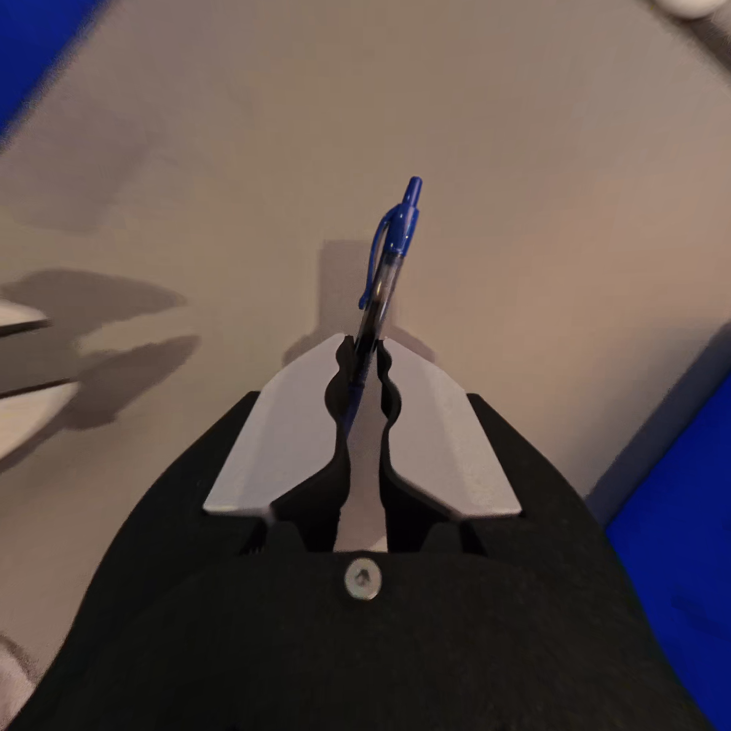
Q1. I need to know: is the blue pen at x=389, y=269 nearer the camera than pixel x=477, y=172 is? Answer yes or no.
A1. Yes

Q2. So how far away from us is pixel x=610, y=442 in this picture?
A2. 20.4 cm

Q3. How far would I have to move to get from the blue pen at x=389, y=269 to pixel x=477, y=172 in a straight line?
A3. 12.2 cm

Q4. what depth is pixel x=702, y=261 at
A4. 19.9 cm

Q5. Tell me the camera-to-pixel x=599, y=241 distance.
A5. 19.8 cm

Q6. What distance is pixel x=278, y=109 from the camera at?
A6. 19.2 cm

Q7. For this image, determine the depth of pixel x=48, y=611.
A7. 20.5 cm

